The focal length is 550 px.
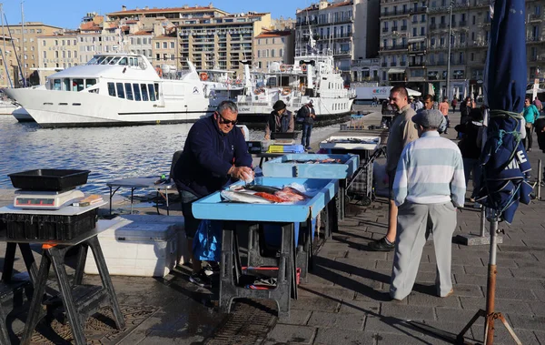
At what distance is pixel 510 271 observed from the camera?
546cm

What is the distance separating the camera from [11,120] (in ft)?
176

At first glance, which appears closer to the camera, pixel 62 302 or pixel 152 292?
pixel 62 302

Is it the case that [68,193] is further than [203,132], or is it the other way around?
[203,132]

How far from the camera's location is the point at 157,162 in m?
19.9

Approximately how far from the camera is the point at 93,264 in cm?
549

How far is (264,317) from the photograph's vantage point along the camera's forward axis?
4414mm

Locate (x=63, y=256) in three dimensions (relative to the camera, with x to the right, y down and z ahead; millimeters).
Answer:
(-1407, 562, 3682)

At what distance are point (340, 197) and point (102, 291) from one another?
14.3 ft

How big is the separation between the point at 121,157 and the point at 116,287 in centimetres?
1759

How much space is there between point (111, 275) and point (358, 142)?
18.7 ft

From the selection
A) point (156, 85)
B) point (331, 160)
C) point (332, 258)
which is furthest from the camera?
point (156, 85)

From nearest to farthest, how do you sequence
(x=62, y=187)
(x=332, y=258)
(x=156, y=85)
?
(x=62, y=187) → (x=332, y=258) → (x=156, y=85)

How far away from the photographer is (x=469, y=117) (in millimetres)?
8445

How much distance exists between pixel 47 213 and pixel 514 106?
10.5ft

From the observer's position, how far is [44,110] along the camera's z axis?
41.7 meters

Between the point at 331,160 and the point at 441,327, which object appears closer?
the point at 441,327

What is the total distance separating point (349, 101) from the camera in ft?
179

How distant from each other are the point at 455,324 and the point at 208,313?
1.95 m

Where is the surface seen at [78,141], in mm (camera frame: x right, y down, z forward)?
(-10755, -1713, 30375)

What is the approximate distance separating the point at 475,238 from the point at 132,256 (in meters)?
3.96

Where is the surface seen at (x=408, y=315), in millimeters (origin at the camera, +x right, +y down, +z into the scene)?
(1091, 1146, 4402)

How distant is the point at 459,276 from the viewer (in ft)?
17.6
